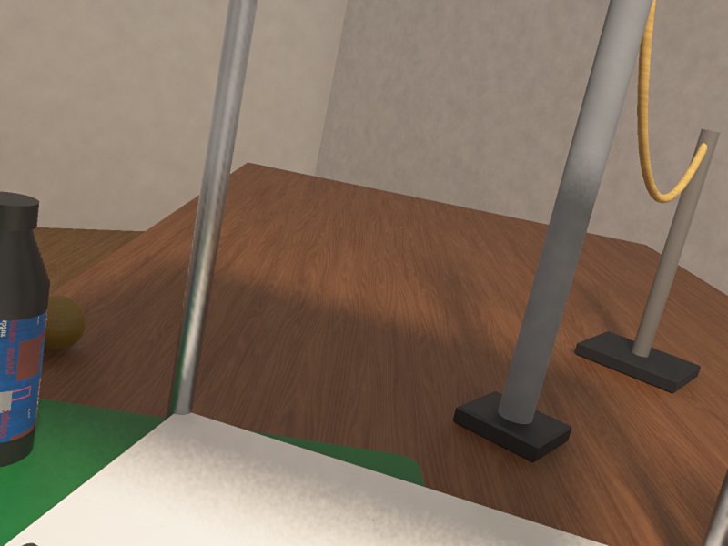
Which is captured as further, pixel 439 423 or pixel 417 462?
pixel 439 423

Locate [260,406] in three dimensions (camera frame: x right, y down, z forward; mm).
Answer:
(-74, 95, 537)

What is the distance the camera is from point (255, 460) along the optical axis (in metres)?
0.450

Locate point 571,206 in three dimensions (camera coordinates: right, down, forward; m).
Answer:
(0.145, -0.047, 0.522)

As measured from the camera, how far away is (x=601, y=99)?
504 millimetres

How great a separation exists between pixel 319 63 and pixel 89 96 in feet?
4.068

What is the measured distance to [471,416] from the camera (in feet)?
1.853

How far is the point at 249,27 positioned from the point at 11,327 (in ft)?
0.680

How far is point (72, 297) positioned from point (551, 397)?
0.436m

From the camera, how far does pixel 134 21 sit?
340.1 cm

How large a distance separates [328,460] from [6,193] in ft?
0.789

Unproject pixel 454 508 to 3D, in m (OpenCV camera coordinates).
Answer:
(0.053, 0.139, 0.443)

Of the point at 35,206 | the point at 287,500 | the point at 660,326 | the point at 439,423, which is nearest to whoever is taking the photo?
the point at 35,206

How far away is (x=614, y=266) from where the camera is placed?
4.499 ft

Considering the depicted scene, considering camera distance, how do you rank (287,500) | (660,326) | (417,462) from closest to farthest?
(287,500)
(417,462)
(660,326)

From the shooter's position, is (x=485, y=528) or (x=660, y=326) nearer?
(x=485, y=528)

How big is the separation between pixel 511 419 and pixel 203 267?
0.260 meters

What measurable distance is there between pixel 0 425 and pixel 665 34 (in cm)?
267.9

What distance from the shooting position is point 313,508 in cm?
41.4

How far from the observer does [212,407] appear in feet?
1.708

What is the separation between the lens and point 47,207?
3441 millimetres

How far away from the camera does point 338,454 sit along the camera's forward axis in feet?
1.613
